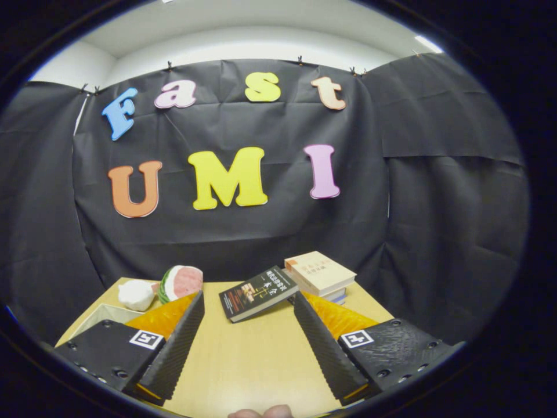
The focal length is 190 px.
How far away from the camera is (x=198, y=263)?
0.816 meters

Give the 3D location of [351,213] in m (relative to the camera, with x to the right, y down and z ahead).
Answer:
(0.402, 0.029, 0.976)

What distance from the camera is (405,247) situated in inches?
33.11

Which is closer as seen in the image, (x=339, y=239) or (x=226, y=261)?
(x=226, y=261)

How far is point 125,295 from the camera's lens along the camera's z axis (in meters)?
0.414

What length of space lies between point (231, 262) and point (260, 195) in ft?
1.297

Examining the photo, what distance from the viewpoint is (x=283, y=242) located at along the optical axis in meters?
0.903

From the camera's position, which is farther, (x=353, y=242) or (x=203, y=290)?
(x=353, y=242)

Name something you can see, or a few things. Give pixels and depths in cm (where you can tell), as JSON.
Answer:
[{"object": "wooden table", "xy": [250, 360]}, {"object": "dark-covered book", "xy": [259, 293], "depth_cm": 56.1}, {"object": "watermelon-slice toy", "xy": [181, 282], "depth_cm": 53.4}]

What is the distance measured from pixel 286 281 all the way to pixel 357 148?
33.74 inches

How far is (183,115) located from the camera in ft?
2.382

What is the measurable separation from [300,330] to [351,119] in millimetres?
1154

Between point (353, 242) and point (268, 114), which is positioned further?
point (353, 242)

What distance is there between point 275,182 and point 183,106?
0.664m

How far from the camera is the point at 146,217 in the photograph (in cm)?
74.7

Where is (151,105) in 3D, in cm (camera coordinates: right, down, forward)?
(-66.4, -66.3, 67.8)

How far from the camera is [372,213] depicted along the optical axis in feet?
3.233

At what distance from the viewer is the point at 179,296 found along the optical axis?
470 mm
